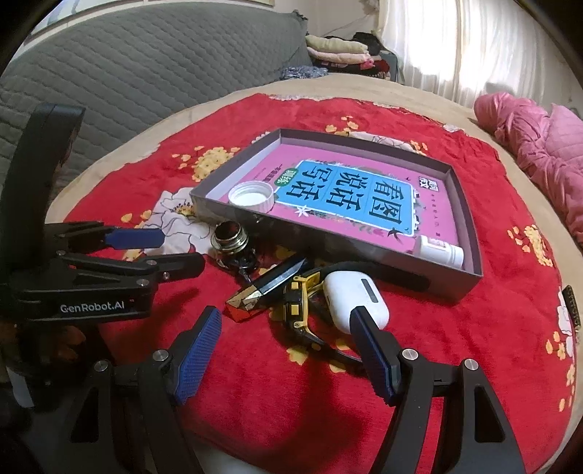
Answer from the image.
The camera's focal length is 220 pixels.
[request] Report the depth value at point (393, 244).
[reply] About 0.202 m.
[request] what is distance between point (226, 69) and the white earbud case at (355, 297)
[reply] 1.118 m or so.
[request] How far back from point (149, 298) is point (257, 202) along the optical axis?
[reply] Around 0.146 m deeper.
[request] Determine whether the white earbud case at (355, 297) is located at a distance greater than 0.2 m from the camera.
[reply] No.
